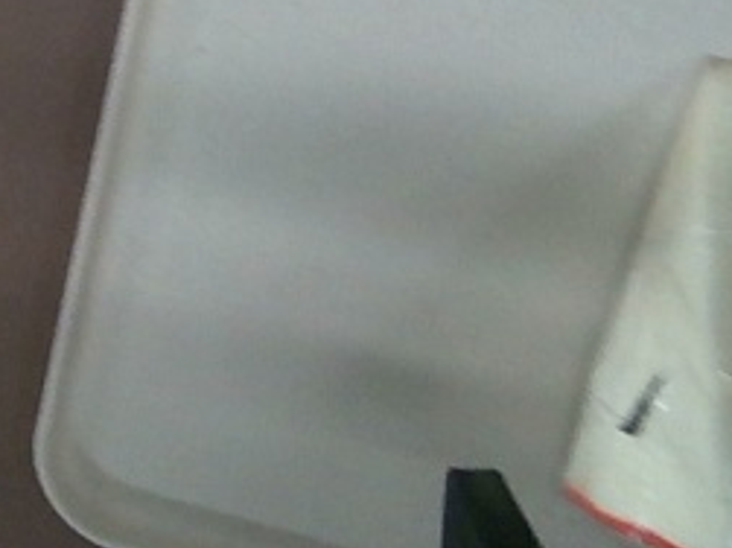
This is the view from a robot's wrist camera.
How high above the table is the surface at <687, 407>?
about 66 mm
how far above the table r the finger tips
about 190 mm
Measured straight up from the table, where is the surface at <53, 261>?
about 0 mm
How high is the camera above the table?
about 335 mm
